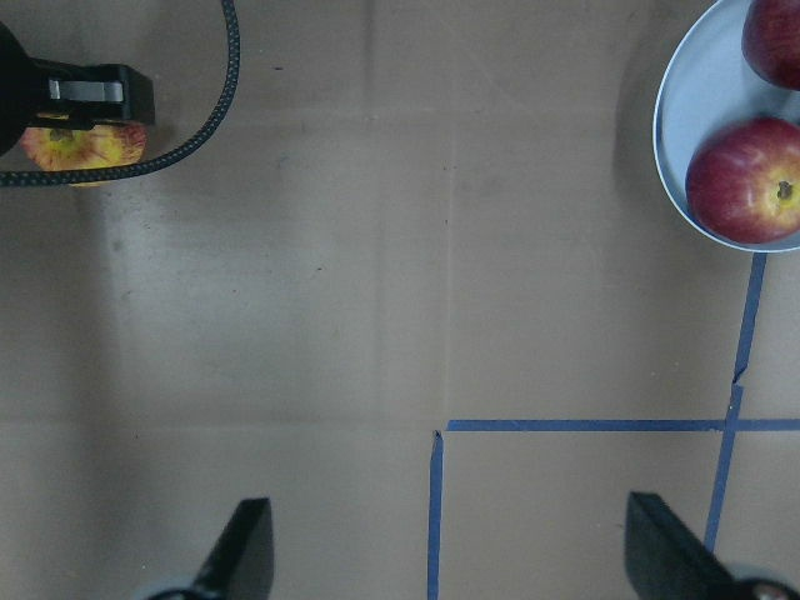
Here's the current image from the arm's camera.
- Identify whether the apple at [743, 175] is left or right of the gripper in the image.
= right
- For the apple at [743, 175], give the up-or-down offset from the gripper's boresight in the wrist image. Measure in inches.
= 4.6 up
